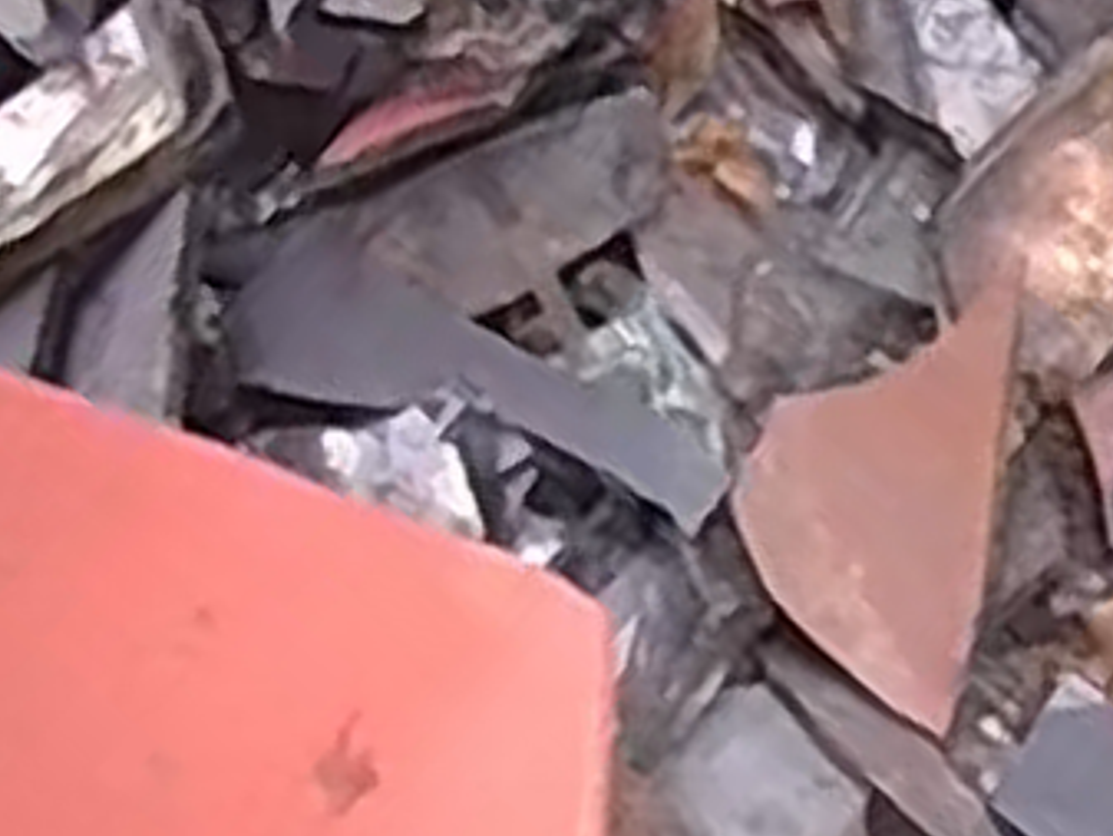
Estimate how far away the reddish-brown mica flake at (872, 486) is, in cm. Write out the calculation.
Endpoints: (999, 285), (926, 734)
True size: about 12.1 cm
Apparent size = sqrt((999 - 926)^2 + (734 - 285)^2) = 455 px
Focal length: about 2330 px
Distance from the camera = focal length * true size / apparent size = 2330 * 12.1 / 455 = 62.0 cm
